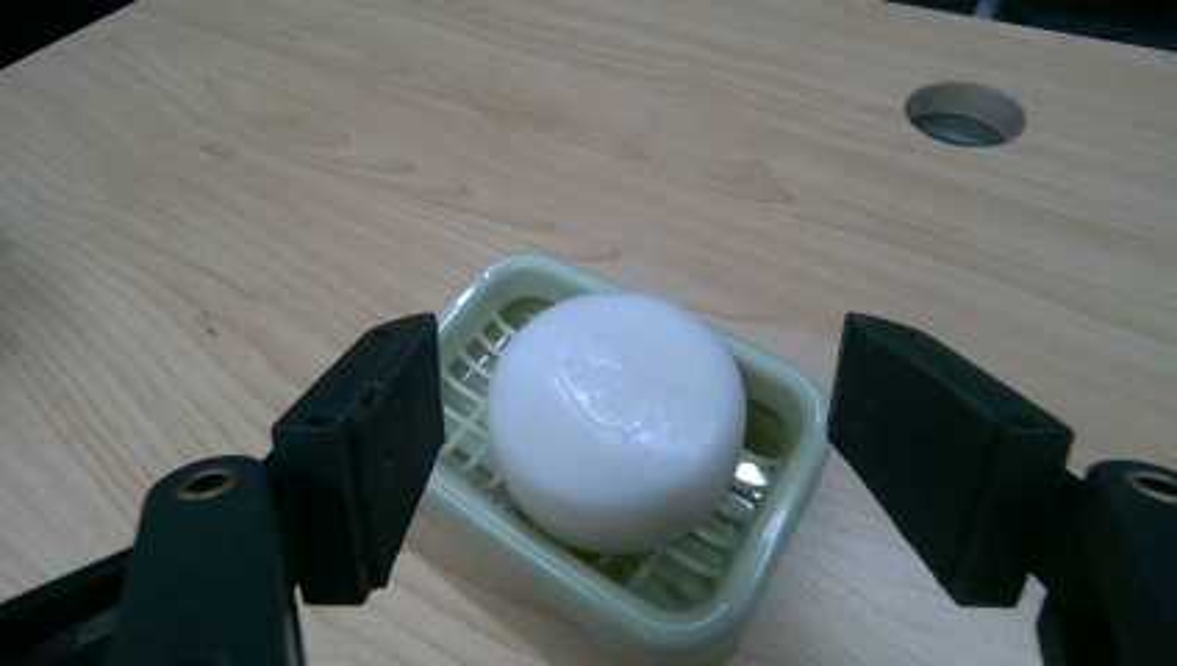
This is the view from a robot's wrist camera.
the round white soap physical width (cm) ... 6.1
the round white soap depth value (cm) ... 14.5
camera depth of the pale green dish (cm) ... 14.6
